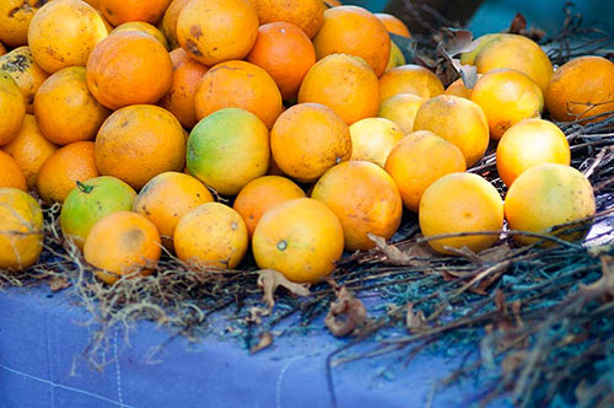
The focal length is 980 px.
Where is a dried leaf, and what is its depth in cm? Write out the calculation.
Position in the image: (276, 282)
Edge pixels: (258, 282), (308, 291)
Apparent size = √((308 - 258)² + (291 - 282)²) = 51 px
Physical size ≈ 4.2 cm
Distance from the camera = focal length · physical size / apparent size = 980 · 4.2 / 51 = 80.7 cm
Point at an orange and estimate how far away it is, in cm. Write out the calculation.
Position in the image: (299, 240)
Edge pixels: (252, 240), (343, 240)
Apparent size = 343 - 252 = 91 px
Physical size ≈ 7.5 cm
Distance from the camera = focal length · physical size / apparent size = 980 · 7.5 / 91 = 80.8 cm
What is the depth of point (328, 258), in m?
0.817
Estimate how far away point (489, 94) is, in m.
0.992
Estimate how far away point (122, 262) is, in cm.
81.3
